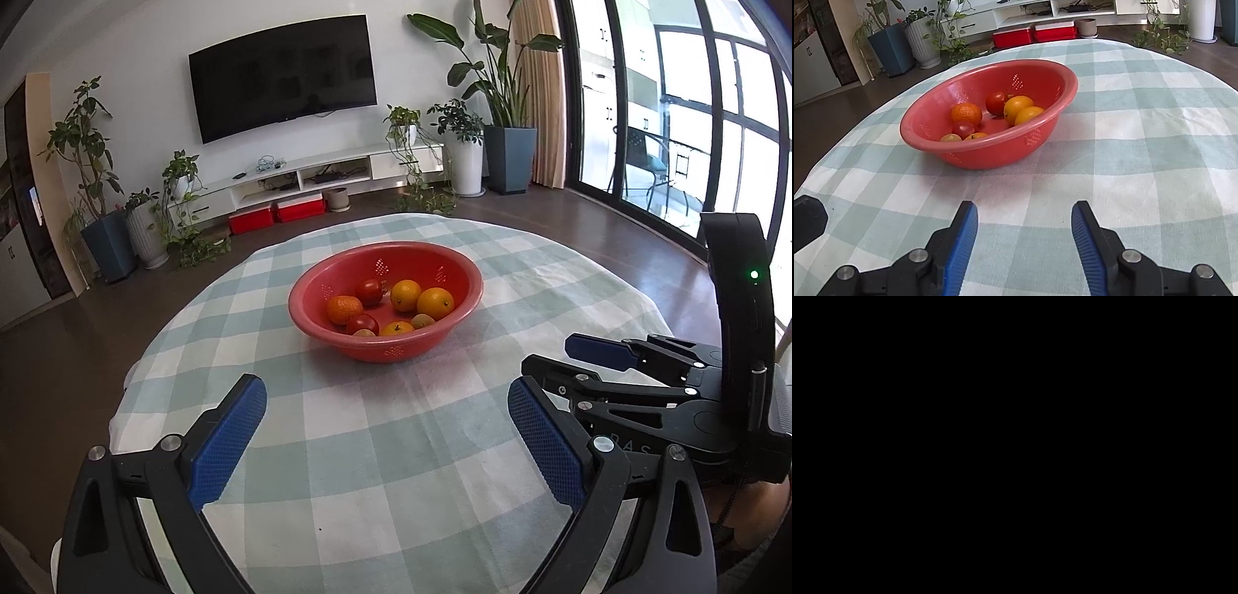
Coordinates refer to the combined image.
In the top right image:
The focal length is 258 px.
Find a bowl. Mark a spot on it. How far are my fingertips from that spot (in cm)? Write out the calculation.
Where the fingertips would meet: pixel (1026, 213), depth ≈ 12.9 cm
Bowl: pixel (998, 154), depth ≈ 22.4 cm
Ahead = object depth - fingertip depth = 22.4 - 12.9 = 9.5 cm
Right of the fingertips ≈ -2.4 cm
Down from the fingertips ≈ -2.6 cm
Straight-line distance = √(ahead² + right² + down²) = √(9.5² + (-2.4)² + (-2.6)²) = 10.1 cm
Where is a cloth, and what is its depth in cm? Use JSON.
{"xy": [1148, 145], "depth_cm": 23.2}
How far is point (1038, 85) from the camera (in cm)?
31.9
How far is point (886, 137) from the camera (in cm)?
35.8
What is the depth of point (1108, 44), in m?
0.49
